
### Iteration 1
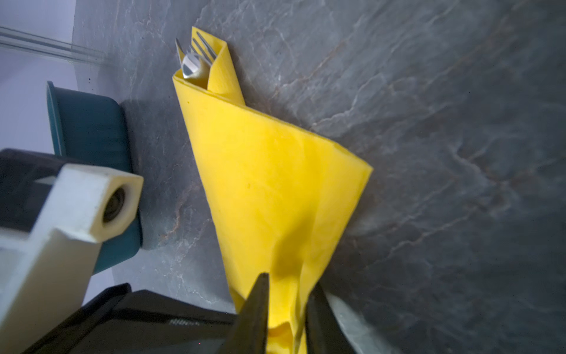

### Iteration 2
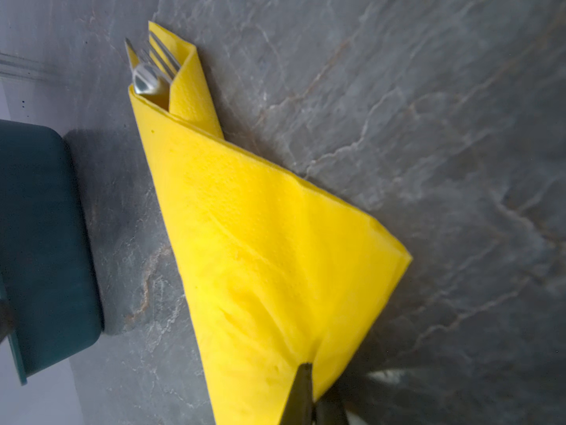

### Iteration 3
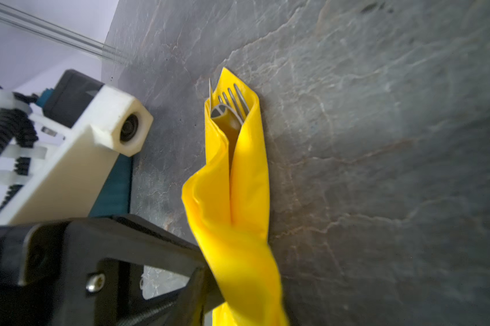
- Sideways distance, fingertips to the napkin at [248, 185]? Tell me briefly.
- 1.0 cm right to line up with the napkin at [248, 185].
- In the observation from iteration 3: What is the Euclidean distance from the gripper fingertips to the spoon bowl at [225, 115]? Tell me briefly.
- Around 8.4 cm to the spoon bowl at [225, 115].
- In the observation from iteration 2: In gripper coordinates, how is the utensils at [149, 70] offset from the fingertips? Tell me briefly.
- Go 7.4 cm left, 9.2 cm up and 8.0 cm forward.
